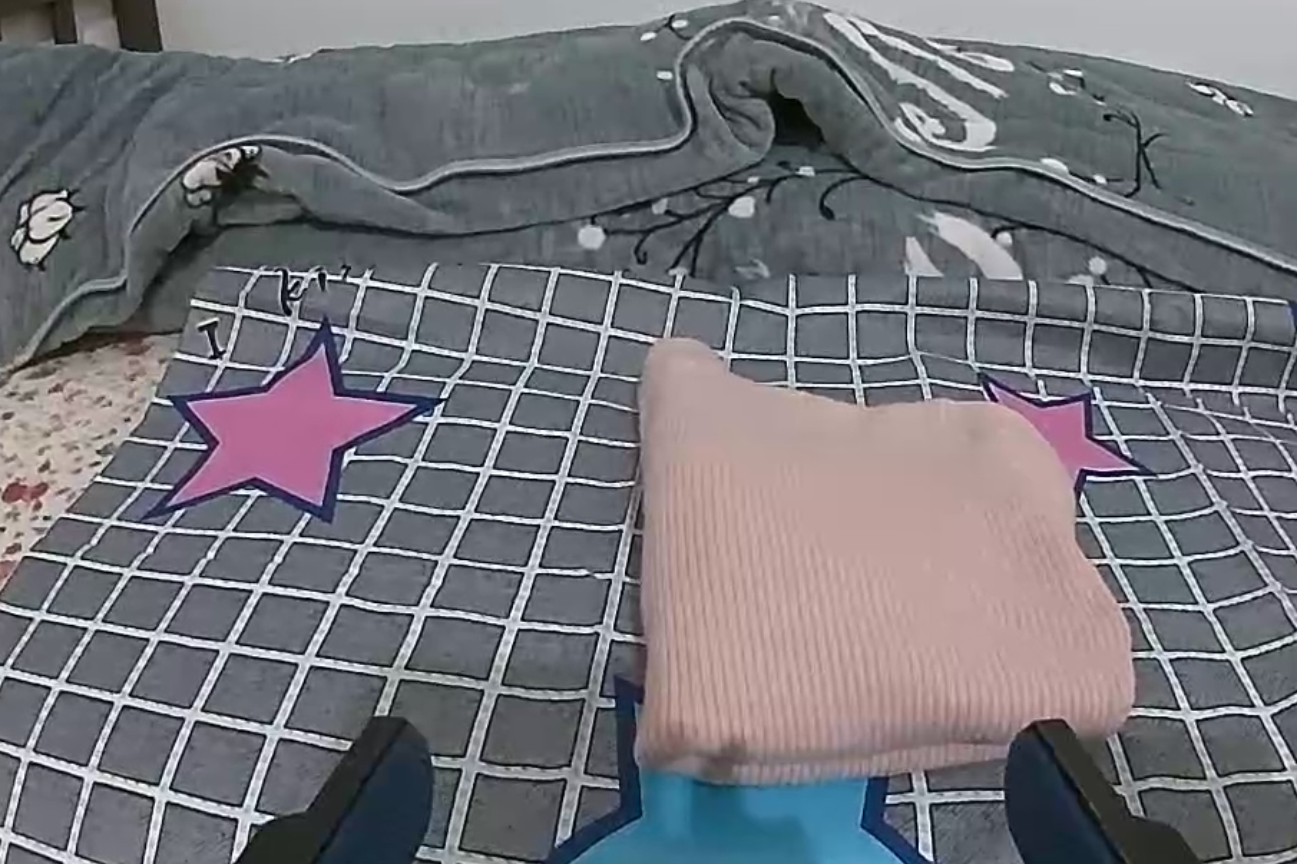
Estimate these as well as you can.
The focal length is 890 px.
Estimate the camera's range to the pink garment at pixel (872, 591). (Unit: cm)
33 cm

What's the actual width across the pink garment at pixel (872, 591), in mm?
185 mm

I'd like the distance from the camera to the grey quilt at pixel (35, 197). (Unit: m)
0.55 m

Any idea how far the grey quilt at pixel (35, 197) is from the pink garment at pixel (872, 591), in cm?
74 cm

